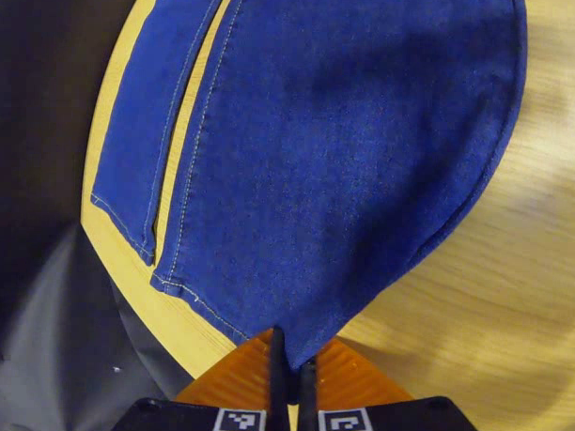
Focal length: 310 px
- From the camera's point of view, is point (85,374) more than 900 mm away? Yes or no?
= no
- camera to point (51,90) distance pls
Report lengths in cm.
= 32.3
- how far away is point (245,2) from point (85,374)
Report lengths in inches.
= 25.2
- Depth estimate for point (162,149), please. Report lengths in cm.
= 23.1
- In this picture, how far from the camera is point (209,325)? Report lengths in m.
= 0.207
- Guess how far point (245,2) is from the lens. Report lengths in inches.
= 6.0
